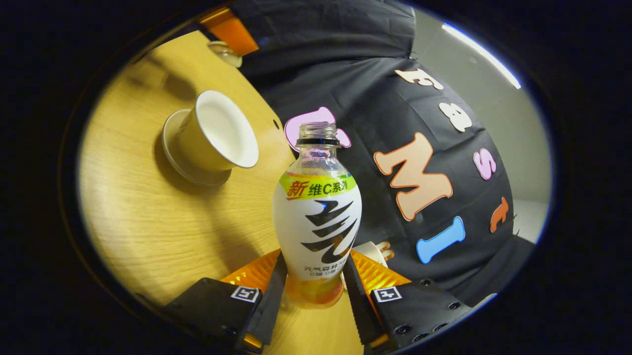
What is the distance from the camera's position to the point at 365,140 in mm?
743

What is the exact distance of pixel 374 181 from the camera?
73.2cm

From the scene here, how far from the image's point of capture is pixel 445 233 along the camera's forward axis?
0.552m

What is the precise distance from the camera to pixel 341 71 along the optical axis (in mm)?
742

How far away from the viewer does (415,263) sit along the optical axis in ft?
1.810

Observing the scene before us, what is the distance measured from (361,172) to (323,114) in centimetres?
40.8

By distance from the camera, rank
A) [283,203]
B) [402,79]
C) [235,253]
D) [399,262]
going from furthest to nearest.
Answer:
[402,79] → [399,262] → [235,253] → [283,203]

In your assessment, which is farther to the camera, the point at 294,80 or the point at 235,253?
the point at 294,80

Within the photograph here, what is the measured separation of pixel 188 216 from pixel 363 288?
0.493 ft

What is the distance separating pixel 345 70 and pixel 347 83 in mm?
130

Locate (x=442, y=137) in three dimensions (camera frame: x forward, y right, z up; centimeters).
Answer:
(67.4, 73.4, 29.0)

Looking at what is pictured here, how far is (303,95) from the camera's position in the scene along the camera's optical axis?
0.771 metres

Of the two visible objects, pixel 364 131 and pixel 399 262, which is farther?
pixel 364 131

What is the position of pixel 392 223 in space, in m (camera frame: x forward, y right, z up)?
(0.655, 0.353, -0.221)

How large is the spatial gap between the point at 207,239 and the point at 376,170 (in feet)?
2.467

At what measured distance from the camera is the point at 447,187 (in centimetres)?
61.6

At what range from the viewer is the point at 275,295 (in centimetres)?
7.4

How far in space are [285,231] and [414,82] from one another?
4.013ft

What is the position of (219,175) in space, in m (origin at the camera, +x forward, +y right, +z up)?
(0.138, -0.099, 0.007)

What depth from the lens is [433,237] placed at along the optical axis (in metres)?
0.569

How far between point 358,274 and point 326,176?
83 millimetres

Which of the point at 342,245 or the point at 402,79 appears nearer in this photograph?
the point at 342,245

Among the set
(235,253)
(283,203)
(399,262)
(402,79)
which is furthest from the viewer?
(402,79)
